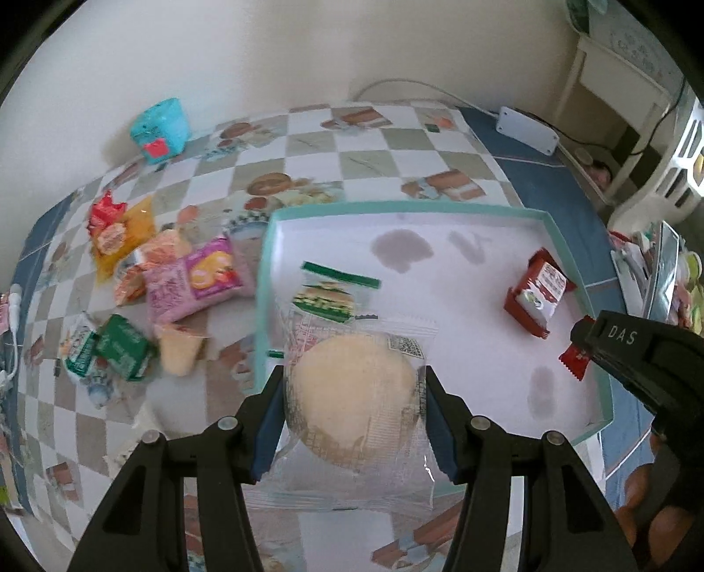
The blue cloth at column 550, row 194 and the teal box at column 161, row 130 sit about 58.5 centimetres from each other.
In camera coordinates, the white power strip at column 526, row 130 has a depth of 32.8 centimetres.
The distance from the camera to the checkered tablecloth at column 361, row 163 is 29.4 centimetres.
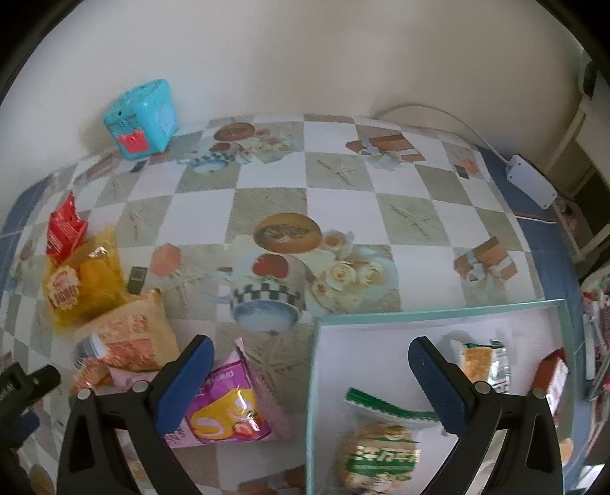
The pink-purple roll-cake packet at column 225, row 404 and the light-green-rimmed tray at column 419, row 314 sit about 12.3 centimetres from each other.
In camera coordinates, the pink-purple roll-cake packet at column 225, row 404 has a depth of 9.7 centimetres.
The distance from the camera to the light-green-rimmed tray at column 419, row 314 is 13.3 centimetres.
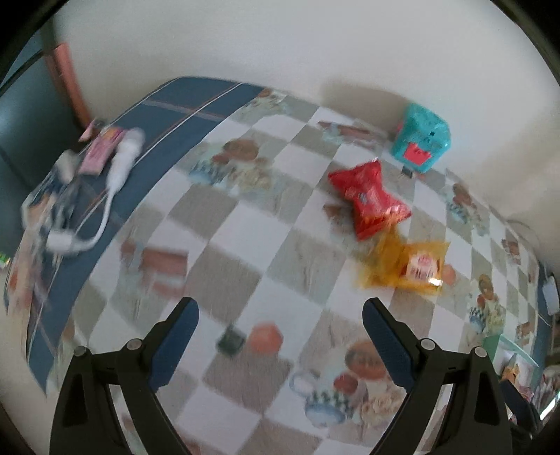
The yellow snack packet at column 406, row 264 and the red snack packet at column 370, row 199 sit about 7.9 centimetres from each other.
In camera coordinates, the turquoise container at column 420, row 139 has a depth of 24.0 centimetres.
The distance from the camera to the red snack packet at column 370, row 199 is 21.2 centimetres.
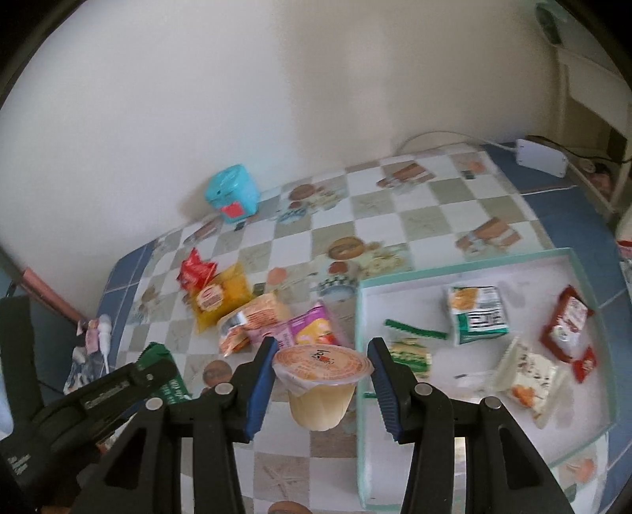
The jelly cup at column 321, row 382 and the teal tray at column 358, row 316 sit about 14.9 centimetres from each other.
In camera coordinates, the teal tray at column 358, row 316 has a depth of 23.7 centimetres.
The distance from the camera to the jelly cup at column 321, row 382 is 9.2 centimetres.
